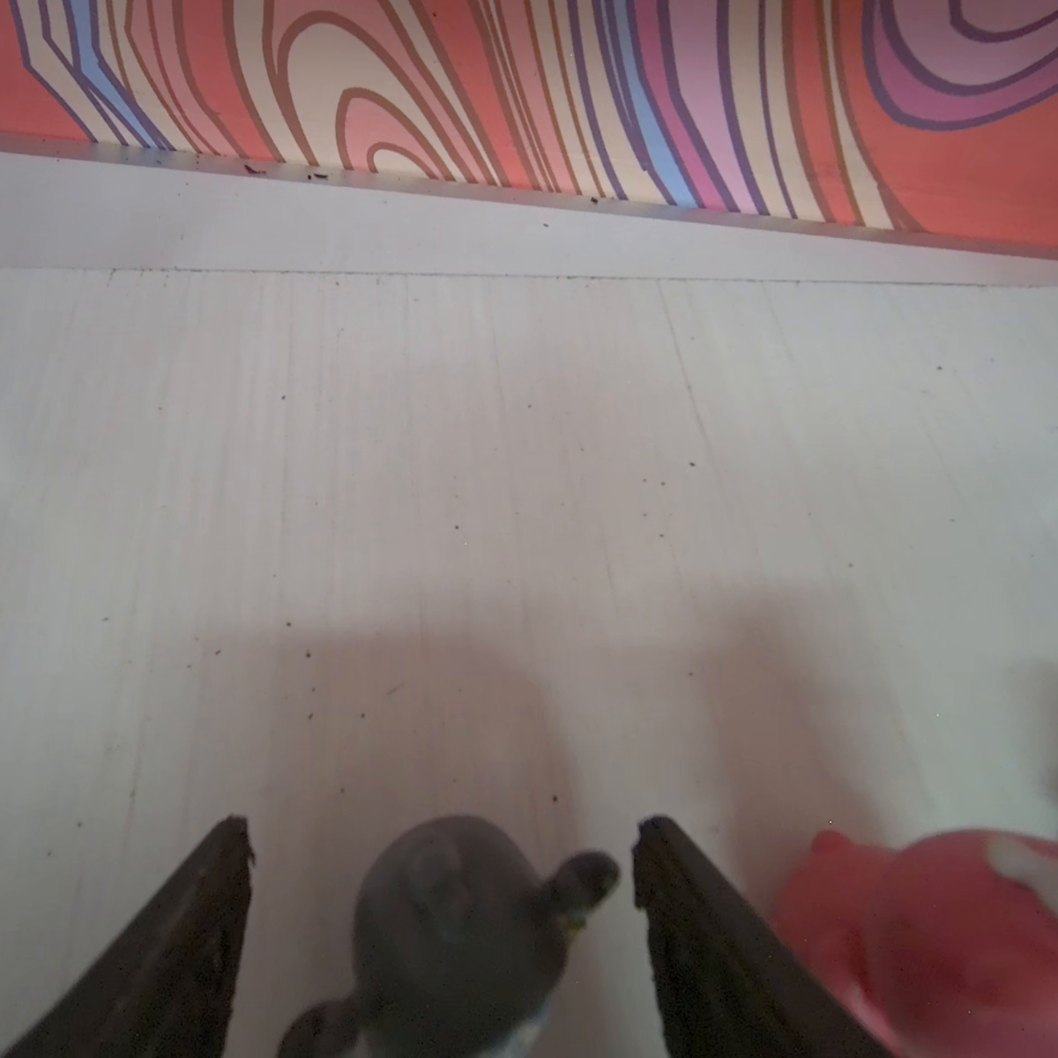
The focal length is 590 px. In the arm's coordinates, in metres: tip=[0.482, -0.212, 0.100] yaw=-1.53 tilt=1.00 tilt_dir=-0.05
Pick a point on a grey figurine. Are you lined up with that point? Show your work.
Grey figurine: at (452, 926)
Going straight down, the gripper lands at: (429, 858)
Error right in the image ≈ -0.001 m
Error up in the image ≈ -0.009 m
Image right, in the arm's axes = (cos(yaw), sin(yaw)) = (cos(-1.53), sin(-1.53)) = (0.041, -0.999)
Image up, in the arm's axes = (-sin(yaw), cos(yaw)) = (0.999, 0.041)
Move = error right * image right + error up * image up = -0.001 * (0.041, -0.999) + (-0.009) * (0.999, 0.041) = (-0.009, 0.001) m
Goal = tip + move = (0.482, -0.212) + (-0.009, 0.001) = (0.473, -0.211) m
Distance to move = sqrt((-0.009)^2 + 0.001^2) = 0.009 m
Lined up (within 0.02 m)? 0.009 < 0.02, so yes
